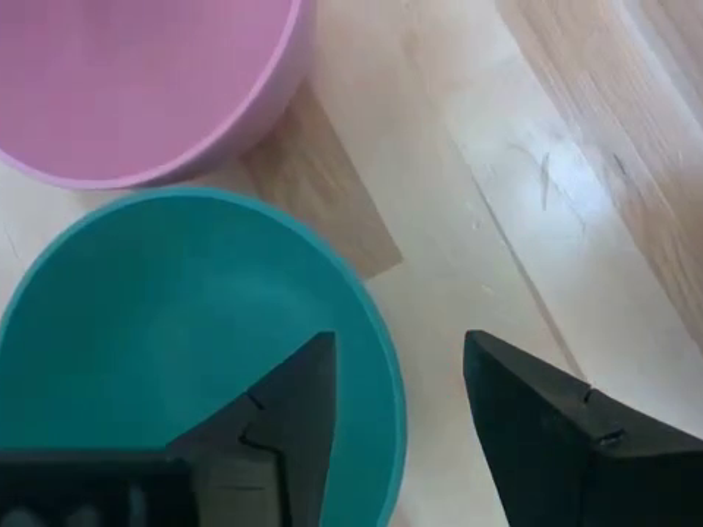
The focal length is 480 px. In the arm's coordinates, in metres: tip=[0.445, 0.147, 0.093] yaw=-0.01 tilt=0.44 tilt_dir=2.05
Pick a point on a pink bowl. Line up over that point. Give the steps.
Pink bowl: pixel (113, 90)
Spot straight below the gripper: (428, 314)
Offset right in the picture ~ -0.144 m
Offset up in the picture ~ 0.104 m
Picture right, in the arm's axes = (cos(yaw), sin(yaw)) = (cos(-0.01), sin(-0.01)) = (1.000, -0.010)
Picture up, in the arm's axes = (-sin(yaw), cos(yaw)) = (0.010, 1.000)
Move = offset right * picture right + offset up * picture up = -0.144 * (1.000, -0.010) + 0.104 * (0.010, 1.000) = (-0.143, 0.105) m
New position = tip + move = (0.445, 0.147) + (-0.143, 0.105) = (0.302, 0.252) m
Length of the move = sqrt((-0.143)**2 + 0.105**2) = 0.177 m
Lined up to begin with (within 0.02 m)? 0.177 >= 0.02, so no
